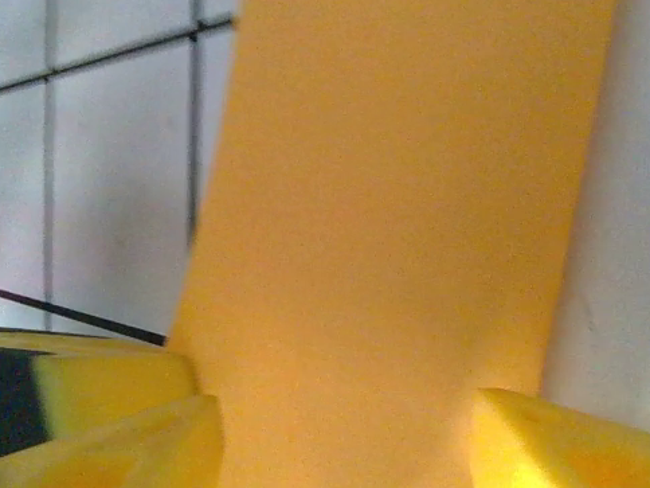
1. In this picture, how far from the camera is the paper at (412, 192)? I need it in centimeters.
11.8
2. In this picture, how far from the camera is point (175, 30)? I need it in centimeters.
16.9
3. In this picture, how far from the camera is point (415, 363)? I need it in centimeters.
11.8
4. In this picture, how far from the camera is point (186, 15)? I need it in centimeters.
16.6
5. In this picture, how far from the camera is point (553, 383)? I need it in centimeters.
10.1
